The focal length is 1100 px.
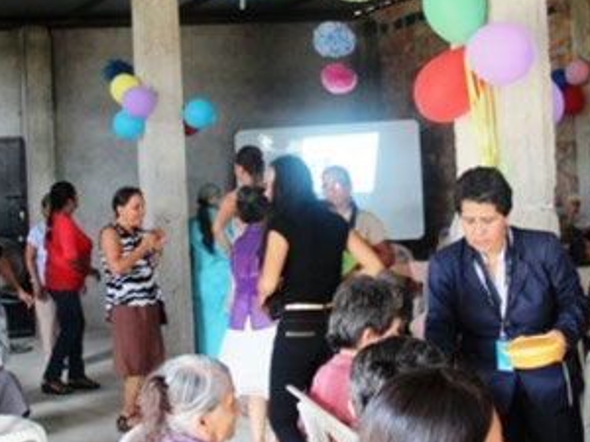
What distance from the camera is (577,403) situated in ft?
11.9

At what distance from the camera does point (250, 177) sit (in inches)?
242

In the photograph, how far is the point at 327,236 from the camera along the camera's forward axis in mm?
4466

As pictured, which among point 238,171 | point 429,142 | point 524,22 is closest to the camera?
point 524,22

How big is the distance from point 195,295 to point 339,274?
11.6 feet

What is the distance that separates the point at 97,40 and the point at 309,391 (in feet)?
28.6

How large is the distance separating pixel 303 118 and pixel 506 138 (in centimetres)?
838

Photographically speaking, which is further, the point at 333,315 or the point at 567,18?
the point at 567,18

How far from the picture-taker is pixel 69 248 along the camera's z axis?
25.9 ft

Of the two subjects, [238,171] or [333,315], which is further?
[238,171]

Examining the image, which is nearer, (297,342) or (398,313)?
(398,313)

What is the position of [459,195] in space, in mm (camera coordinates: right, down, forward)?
(513, -80, 3406)

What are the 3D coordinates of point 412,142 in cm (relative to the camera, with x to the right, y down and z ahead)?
(118, -80, 1103)

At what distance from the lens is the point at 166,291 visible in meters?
7.86

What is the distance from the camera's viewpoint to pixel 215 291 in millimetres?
7658

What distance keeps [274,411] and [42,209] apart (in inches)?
272

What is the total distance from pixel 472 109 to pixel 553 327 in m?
1.03

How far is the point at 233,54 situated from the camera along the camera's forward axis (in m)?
12.3

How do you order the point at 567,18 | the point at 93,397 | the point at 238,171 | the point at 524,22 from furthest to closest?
the point at 567,18
the point at 93,397
the point at 238,171
the point at 524,22

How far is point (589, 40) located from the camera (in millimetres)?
8467

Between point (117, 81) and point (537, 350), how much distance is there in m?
5.50

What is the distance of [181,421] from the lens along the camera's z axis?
2650mm

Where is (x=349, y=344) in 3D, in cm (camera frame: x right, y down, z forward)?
(17, 39, 349)
